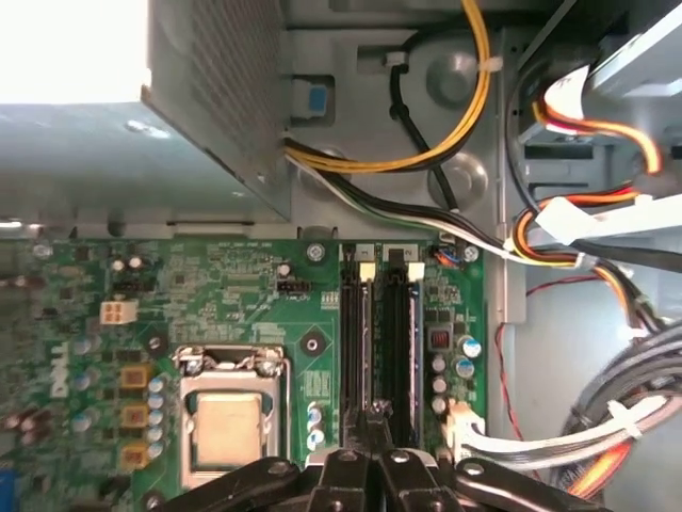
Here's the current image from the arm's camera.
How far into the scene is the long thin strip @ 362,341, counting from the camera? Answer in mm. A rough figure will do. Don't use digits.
one hundred ninety millimetres
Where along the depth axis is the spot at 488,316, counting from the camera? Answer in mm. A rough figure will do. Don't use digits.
two hundred five millimetres
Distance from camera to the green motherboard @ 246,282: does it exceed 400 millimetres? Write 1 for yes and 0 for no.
0
